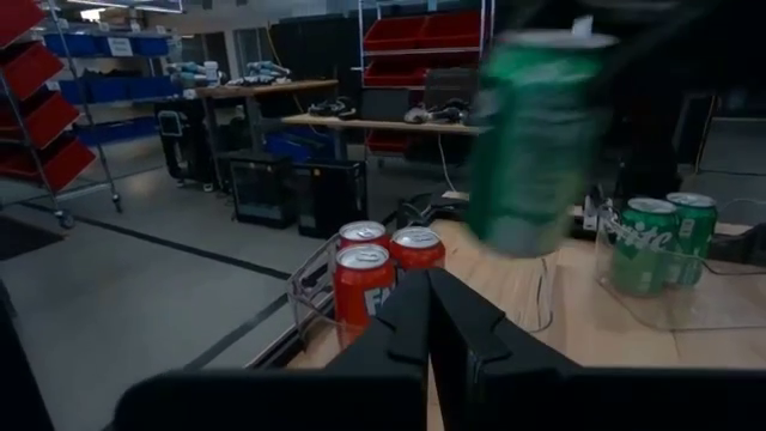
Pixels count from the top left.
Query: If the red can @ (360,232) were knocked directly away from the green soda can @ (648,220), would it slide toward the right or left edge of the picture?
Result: Left.
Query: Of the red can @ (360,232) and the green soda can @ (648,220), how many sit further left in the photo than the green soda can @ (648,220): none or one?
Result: One.
